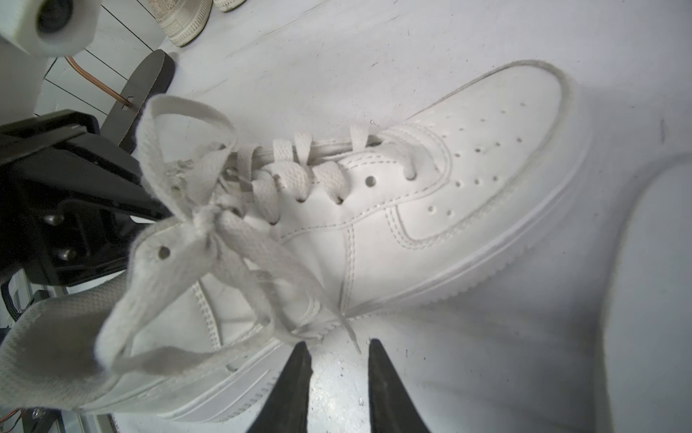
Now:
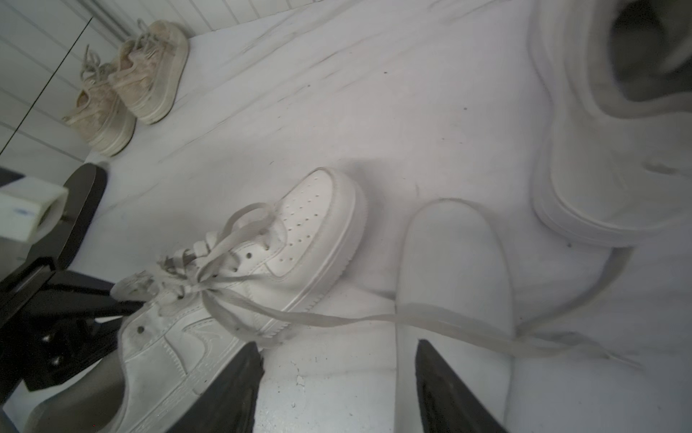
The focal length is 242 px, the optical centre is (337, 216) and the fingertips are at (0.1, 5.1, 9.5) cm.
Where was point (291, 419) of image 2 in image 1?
[355, 420]
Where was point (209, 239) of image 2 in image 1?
[300, 140]
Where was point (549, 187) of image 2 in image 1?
out of view
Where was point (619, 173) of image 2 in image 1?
out of view
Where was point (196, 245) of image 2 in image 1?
[276, 143]
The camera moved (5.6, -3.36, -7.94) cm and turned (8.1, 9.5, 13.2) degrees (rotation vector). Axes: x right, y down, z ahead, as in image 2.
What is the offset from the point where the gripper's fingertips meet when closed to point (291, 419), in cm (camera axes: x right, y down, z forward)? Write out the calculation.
Same point in image 1: (355, 420)
Lens distortion: small
With the camera's turn undone = (355, 420) rotated by (-8.1, -9.5, -13.2) degrees = (371, 476)
Disparity in x = 371 - 291 = 80 px
Pixels from centre = 371 - 337 = 34 px
Depth = (focal length × move right - pixels from centre × move ahead) / disparity = (242 × 5.6 - 34 × (-7.94)) / 80 = (1355.2 - (-269.96)) / 80 = 1625.16 / 80 = 20.3 cm
Right of the camera ≈ -3.8 cm
Down from the camera ≈ 15.9 cm
From the fingertips = (right, down, depth) - fingertips = (-3.8, 15.9, 20.3) - (0.1, 5.1, 9.5) = (-3.9, 10.8, 10.8) cm
Between the fingers? no
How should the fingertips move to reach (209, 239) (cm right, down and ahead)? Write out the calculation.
Same point in image 1: (300, 140)
Lens distortion: small, but non-square pixels can throw off triangulation
Estimated depth ≈ 19.7 cm
Right of the camera ≈ -10.3 cm
Down from the camera ≈ 1.7 cm
From the fingertips = (right, down, depth) - fingertips = (-10.3, 1.7, 19.7) - (0.1, 5.1, 9.5) = (-10.4, -3.4, 10.2) cm
Between the fingers? no
